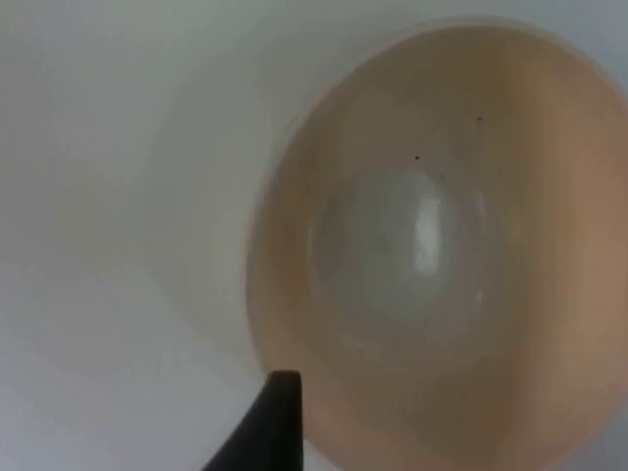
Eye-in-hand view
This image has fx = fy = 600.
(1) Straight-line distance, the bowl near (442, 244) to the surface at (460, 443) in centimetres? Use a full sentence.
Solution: The 3D distance between the bowl near (442, 244) and the surface at (460, 443) comes to 8.2 cm.
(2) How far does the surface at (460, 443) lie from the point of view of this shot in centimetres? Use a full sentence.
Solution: In this image, the depth of the surface at (460, 443) is roughly 22.2 cm.
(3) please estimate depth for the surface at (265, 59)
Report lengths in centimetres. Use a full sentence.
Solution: The surface at (265, 59) sits 23.0 cm from the camera.
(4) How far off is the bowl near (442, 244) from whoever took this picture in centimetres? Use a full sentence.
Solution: The bowl near (442, 244) is at a depth of 25.9 cm.
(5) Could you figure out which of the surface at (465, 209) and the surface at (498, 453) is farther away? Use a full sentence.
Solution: Of the surface at (465, 209) and the surface at (498, 453), the camera is farther from the surface at (465, 209).
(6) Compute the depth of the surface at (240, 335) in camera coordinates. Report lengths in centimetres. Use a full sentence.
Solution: The distance from the camera to the surface at (240, 335) is 23.8 cm.
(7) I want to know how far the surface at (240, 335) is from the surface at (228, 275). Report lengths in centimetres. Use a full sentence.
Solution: Taking depth into account, the surface at (240, 335) and the surface at (228, 275) are 2.5 cm apart.
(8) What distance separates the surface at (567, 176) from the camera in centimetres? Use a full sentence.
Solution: The surface at (567, 176) is at a depth of 22.4 cm.
